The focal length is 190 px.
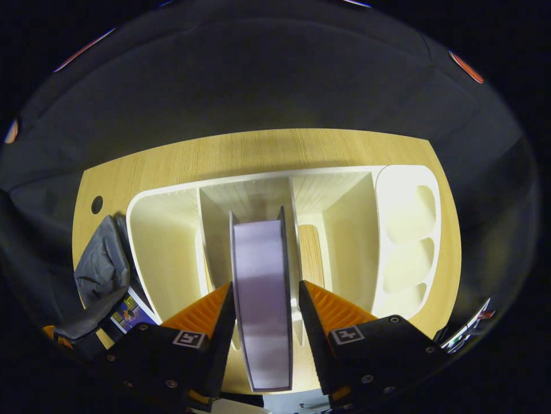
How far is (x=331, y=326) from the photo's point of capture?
0.077 metres

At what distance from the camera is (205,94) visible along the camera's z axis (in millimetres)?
216

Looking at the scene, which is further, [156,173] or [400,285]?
[156,173]

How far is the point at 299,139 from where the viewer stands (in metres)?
0.377

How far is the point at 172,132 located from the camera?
31.1cm

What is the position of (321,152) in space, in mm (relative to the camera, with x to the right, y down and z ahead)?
(100, -131, 371)

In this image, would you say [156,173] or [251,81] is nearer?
[251,81]

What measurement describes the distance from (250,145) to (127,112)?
263 mm

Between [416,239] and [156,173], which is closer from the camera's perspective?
[416,239]

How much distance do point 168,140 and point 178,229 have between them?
0.246m

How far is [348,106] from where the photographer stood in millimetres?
284

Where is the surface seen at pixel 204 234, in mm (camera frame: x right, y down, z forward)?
(-63, 27, 153)

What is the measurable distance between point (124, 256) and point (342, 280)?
0.376m

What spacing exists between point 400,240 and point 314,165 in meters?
0.252

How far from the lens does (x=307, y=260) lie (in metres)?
0.301

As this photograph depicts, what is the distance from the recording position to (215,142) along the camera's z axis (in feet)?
1.213

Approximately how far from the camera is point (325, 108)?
29.7 cm
